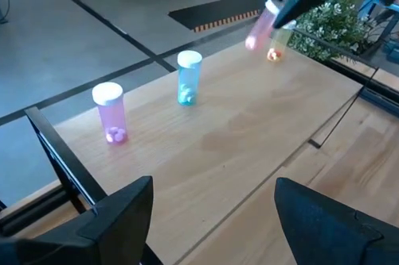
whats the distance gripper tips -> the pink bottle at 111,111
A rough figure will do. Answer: 16 cm.
